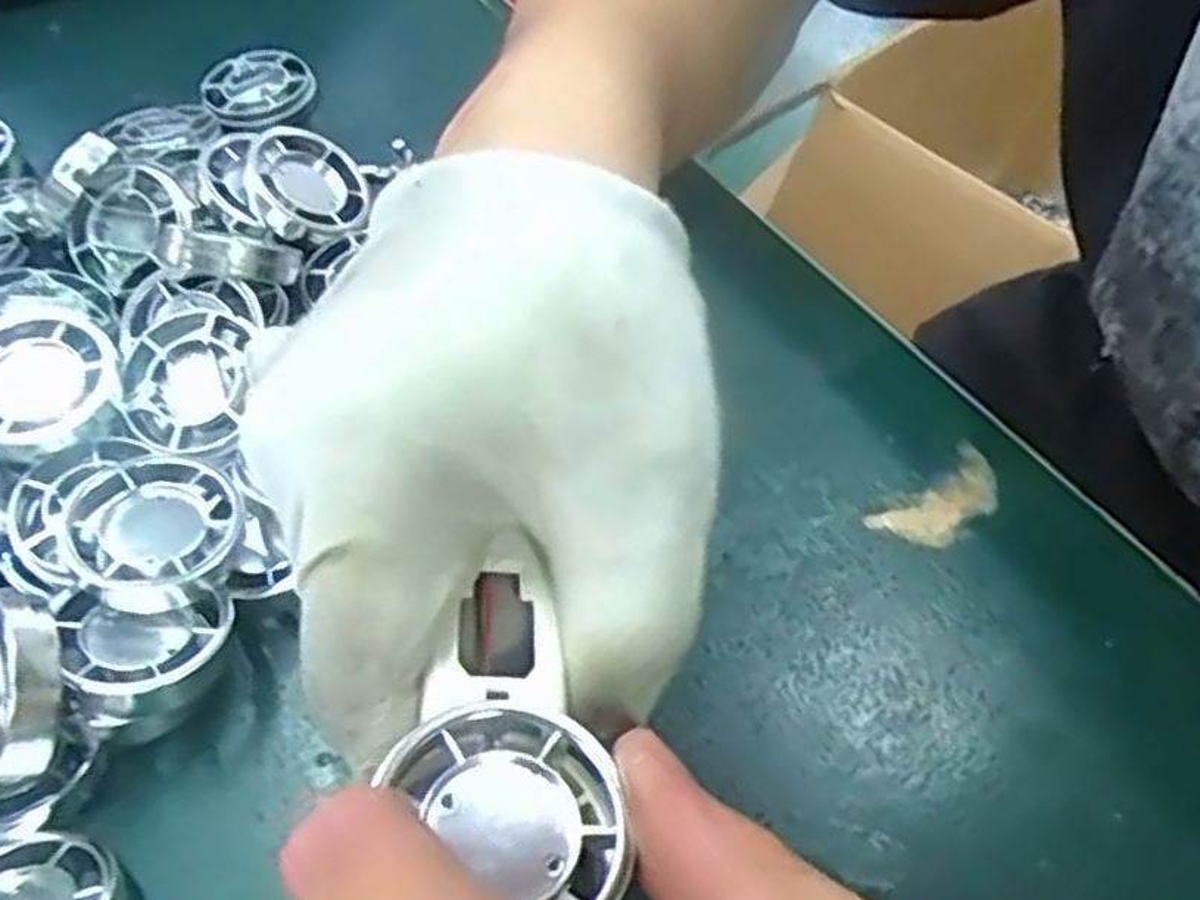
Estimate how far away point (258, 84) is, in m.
0.374
